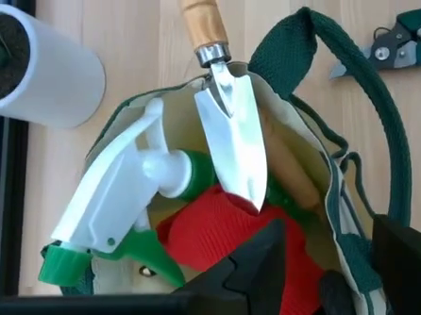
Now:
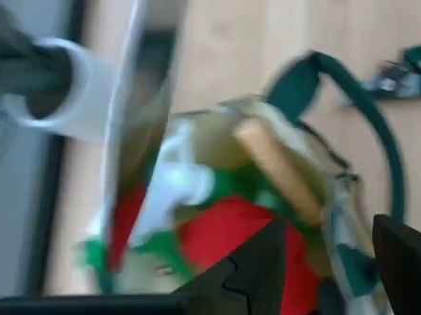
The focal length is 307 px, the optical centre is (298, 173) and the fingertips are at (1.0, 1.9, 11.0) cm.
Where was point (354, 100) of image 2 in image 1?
[349, 68]
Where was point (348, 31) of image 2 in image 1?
out of view
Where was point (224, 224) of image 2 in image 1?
[213, 219]
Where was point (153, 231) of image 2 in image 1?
[132, 230]
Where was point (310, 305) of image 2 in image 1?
[314, 302]
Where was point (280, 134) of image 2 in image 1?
[274, 109]
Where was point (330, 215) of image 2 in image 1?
[333, 202]
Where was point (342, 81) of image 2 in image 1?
[336, 45]
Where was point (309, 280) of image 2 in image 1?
[314, 275]
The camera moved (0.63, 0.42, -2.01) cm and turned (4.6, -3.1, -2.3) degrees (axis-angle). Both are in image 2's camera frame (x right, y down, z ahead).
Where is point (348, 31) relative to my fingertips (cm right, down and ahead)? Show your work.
Match in image 1: out of view, so can't triangulate
Estimated depth ≈ 31.3 cm
Right of the camera = (x - centre x) · depth / focal length = (348 - 298) · 31.3 / 307 = 5.1 cm
Down from the camera = (y - centre y) · depth / focal length = (31 - 173) · 31.3 / 307 = -14.5 cm
Offset = (right, down, depth) - fingertips = (5.1, -14.5, 31.3) - (1.0, 1.9, 11.0) = (4.1, -16.4, 20.3) cm
Between the fingers? no
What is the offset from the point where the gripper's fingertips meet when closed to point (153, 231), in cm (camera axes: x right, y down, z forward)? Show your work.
Match in image 1: (132, 230)
Lens distortion: small
Without the rotation = (132, 230) rotated by (-4.6, 3.1, 2.3) degrees = (148, 248)
Parallax in y = 248 - 231 = 17 px
Pixels from centre = 248 - 173 = 75 px
Depth = (focal length · move down - pixels from centre · move ahead) / parallax = (307 · 0.42 - 75 · (-2.01)) / 17 = (128.94 - (-150.75)) / 17 = 279.69 / 17 = 16.5 cm
Right of the camera = (x - centre x) · depth / focal length = (153 - 298) · 16.5 / 307 = -7.8 cm
Down from the camera = (y - centre y) · depth / focal length = (231 - 173) · 16.5 / 307 = 3.1 cm
Offset = (right, down, depth) - fingertips = (-7.8, 3.1, 16.5) - (1.0, 1.9, 11.0) = (-8.8, 1.2, 5.5) cm
Between the fingers? no
